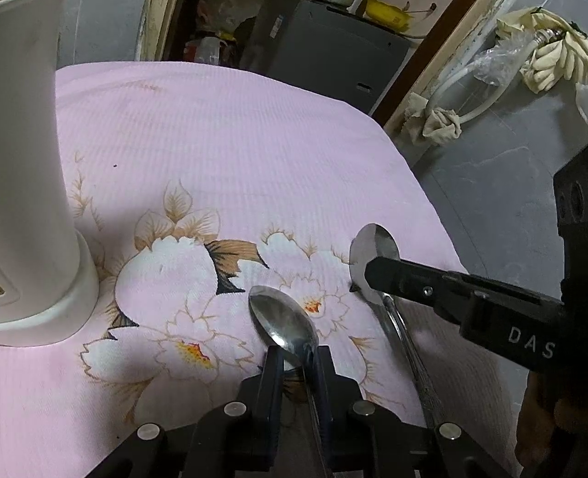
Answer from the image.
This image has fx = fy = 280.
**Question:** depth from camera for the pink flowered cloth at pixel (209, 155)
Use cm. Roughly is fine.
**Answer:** I'd estimate 19 cm.

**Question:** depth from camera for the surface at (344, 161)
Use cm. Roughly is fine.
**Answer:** I'd estimate 26 cm.

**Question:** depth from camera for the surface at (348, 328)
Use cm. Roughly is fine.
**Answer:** I'd estimate 15 cm.

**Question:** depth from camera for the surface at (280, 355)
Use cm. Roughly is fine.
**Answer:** I'd estimate 10 cm.

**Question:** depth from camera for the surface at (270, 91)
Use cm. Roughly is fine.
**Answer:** I'd estimate 30 cm.

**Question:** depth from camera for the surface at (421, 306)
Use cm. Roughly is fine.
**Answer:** I'd estimate 18 cm.

